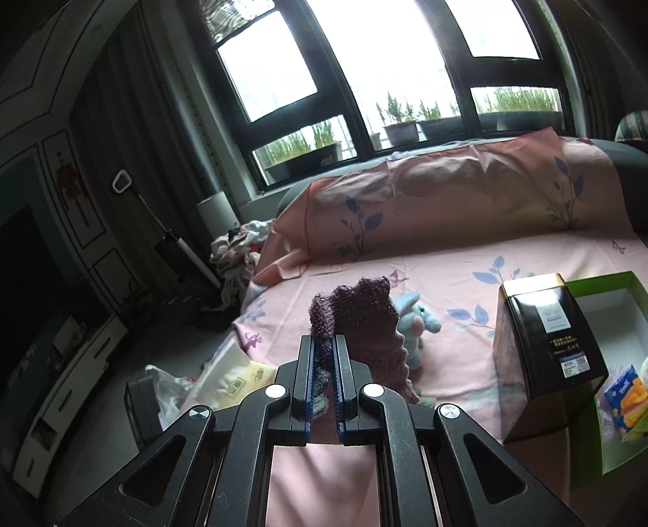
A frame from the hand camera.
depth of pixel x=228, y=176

approximately 1.287 m

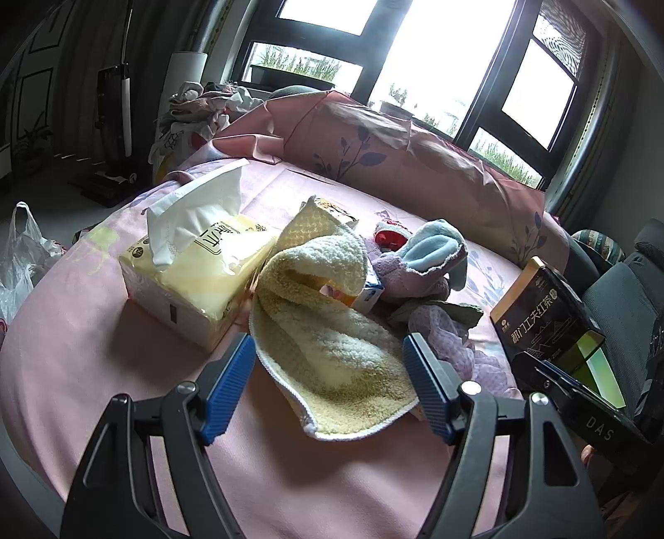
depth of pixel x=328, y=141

approximately 0.559 m

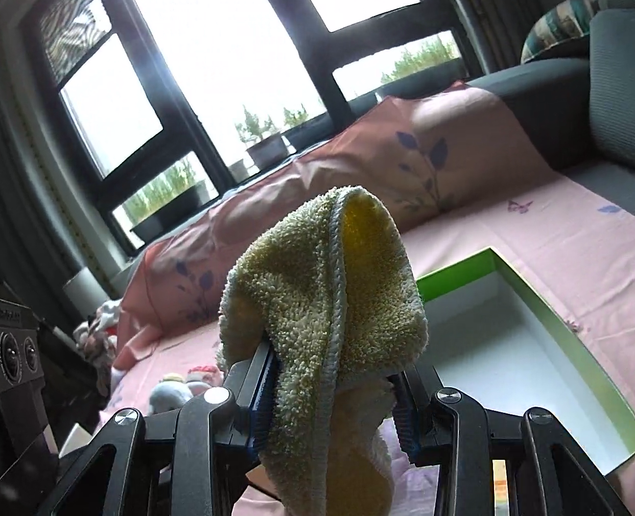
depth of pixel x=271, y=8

approximately 0.988 m

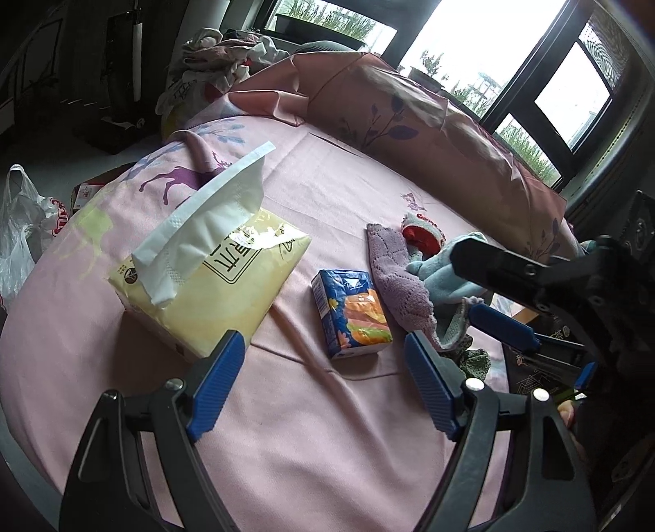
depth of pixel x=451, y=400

approximately 0.067 m

